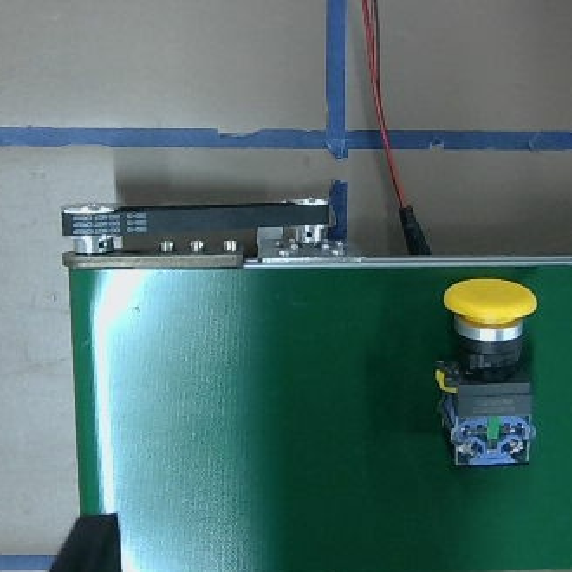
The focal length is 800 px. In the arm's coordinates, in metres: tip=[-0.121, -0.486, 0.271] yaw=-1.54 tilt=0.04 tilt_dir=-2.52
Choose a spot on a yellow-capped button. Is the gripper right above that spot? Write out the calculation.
Yellow-capped button: at (491, 304)
Going straight down, the gripper lands at: (314, 301)
Offset right in the image ≈ 0.075 m
Offset up in the image ≈ 0.002 m
Image right, in the arm's axes = (cos(yaw), sin(yaw)) = (cos(-1.54), sin(-1.54)) = (0.031, -1.000)
Image up, in the arm's axes = (-sin(yaw), cos(yaw)) = (1.000, 0.031)
Move = offset right × image right + offset up × image up = 0.075 × (0.031, -1.000) + 0.002 × (1.000, 0.031) = (0.004, -0.075) m
Target = tip + move = (-0.121, -0.486) + (0.004, -0.075) = (-0.117, -0.561) m
Distance to move = √(0.004² + (-0.075)²) = 0.075 m
Lined up (within 0.02 m)? 0.075 ≥ 0.02, so no
